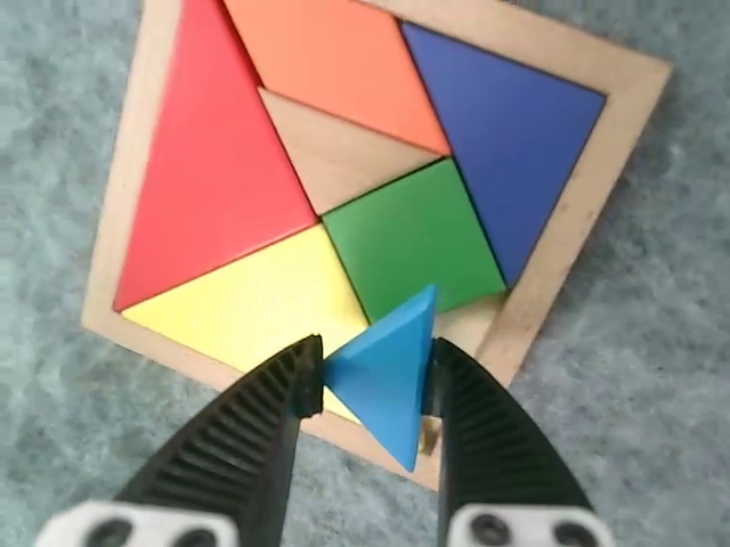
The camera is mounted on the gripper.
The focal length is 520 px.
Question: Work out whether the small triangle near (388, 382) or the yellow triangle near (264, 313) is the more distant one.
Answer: The yellow triangle.

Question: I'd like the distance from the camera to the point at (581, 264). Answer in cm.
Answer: Approximately 13 centimetres.

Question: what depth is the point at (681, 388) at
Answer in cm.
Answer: Approximately 14 centimetres.

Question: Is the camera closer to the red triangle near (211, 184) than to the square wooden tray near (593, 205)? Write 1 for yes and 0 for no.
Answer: 0

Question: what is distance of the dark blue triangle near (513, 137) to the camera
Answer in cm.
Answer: Approximately 12 centimetres.

